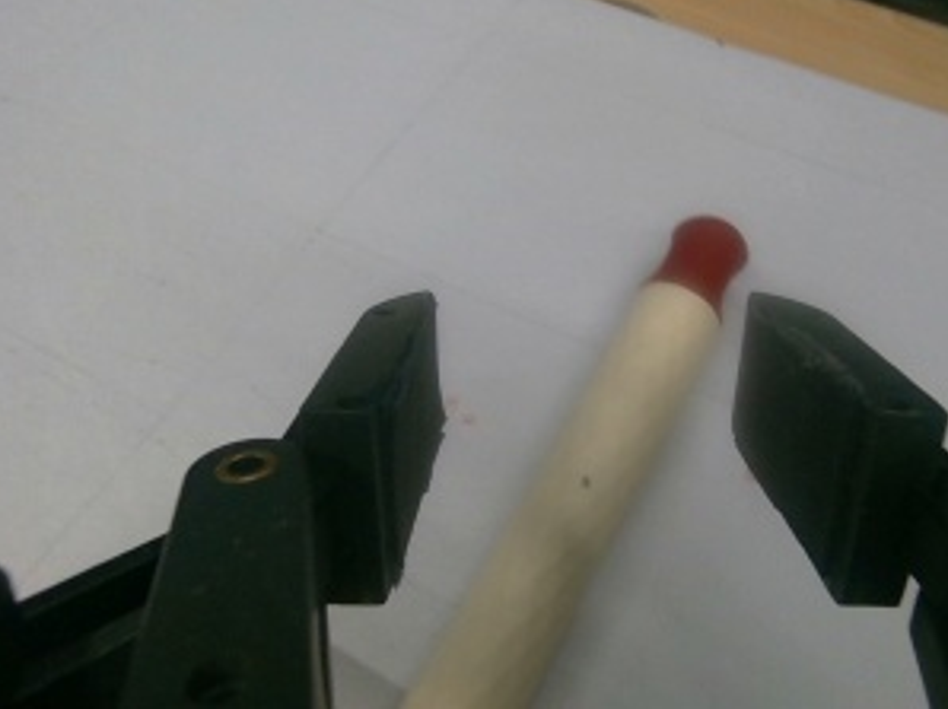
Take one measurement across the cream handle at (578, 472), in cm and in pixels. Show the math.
Actual size ~ 2.1 cm
Edge pixels: (547, 455), (630, 502)
Size in the image = sqrt((630 - 547)**2 + (502 - 455)**2) = 95 px
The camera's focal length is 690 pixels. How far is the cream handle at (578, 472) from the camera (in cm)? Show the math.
Depth = focal length * actual size / size in the image = 690 * 2.1 / 95 = 15.3 cm
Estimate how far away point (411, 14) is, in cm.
26.1
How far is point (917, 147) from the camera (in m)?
0.240
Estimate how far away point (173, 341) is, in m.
0.177
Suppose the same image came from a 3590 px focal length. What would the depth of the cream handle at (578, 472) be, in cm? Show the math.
Depth = focal length * actual size / size in the image = 3590 * 2.1 / 95 = 79.4 cm
